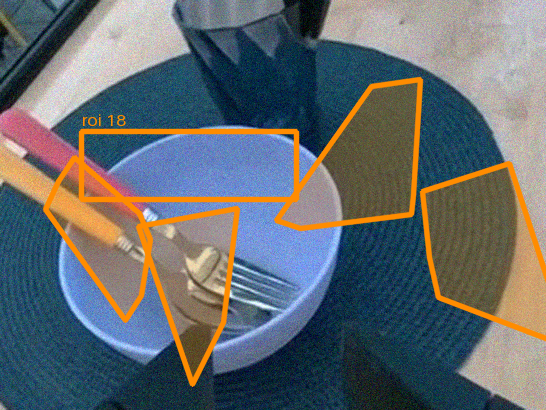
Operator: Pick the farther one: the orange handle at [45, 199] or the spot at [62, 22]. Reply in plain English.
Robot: As for the orange handle at [45, 199] and the spot at [62, 22], the farther away is the spot at [62, 22].
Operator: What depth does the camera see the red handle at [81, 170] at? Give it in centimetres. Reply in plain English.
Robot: Measured from the camera, the red handle at [81, 170] is 31.1 centimetres away.
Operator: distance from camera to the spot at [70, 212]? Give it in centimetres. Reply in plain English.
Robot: Along the camera's viewing axis, the spot at [70, 212] is 29.7 centimetres out.
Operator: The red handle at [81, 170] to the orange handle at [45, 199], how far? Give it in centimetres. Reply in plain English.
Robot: A string stretched from the red handle at [81, 170] to the orange handle at [45, 199] would measure 2.7 centimetres.
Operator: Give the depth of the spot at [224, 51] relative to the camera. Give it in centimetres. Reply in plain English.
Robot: The scene depth at the spot at [224, 51] is 34.8 centimetres.
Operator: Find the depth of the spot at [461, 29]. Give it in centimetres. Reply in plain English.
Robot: From the lens, the spot at [461, 29] is about 48.4 centimetres away.
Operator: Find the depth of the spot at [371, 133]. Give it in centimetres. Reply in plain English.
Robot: Measured from the camera, the spot at [371, 133] is 41.8 centimetres away.
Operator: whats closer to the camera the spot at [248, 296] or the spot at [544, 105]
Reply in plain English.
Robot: Weighing the spot at [248, 296] against the spot at [544, 105] for camera distance, the nearer is the spot at [248, 296].
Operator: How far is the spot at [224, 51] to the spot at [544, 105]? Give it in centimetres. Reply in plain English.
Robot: From the spot at [224, 51] to the spot at [544, 105] it is 22.3 centimetres.
